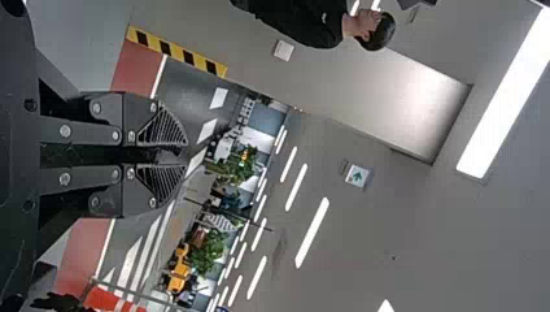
Tell me: pixel column 414, row 22 or pixel column 284, row 120, which is nearer the camera?
Pixel column 414, row 22.
Depth to pixel column 305, row 189, please. [feet]
20.1 feet.
Straight-line distance, pixel column 305, row 189 to pixel column 514, row 281, in feet?
15.5 feet.
closer to camera: pixel column 96, row 43 or pixel column 336, row 111?
Pixel column 96, row 43.
Give me the depth of pixel column 514, row 281. [feet]
4.7 feet.
Give the depth of pixel column 466, row 38 relative to the camera. [feet]
8.6 feet.
In three-dimensional space, how far apart are pixel column 96, row 43 and pixel column 284, row 120, in feet?
34.8 feet.
